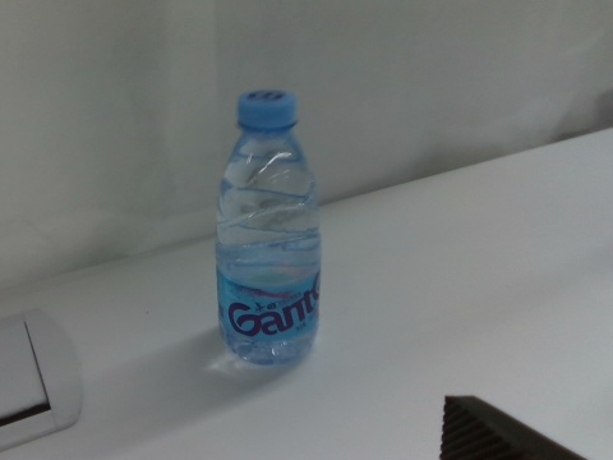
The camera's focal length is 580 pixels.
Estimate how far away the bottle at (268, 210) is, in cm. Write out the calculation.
Physical size ≈ 16.5 cm
Edges: (268, 91), (268, 364)
Size in the image = 364 − 91 = 273 px
Distance from the camera = focal length × physical size ÷ size in the image = 580 × 16.5 ÷ 273 = 35.1 cm
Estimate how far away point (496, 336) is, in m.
0.369
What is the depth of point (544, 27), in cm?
60.8
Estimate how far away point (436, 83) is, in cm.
57.5
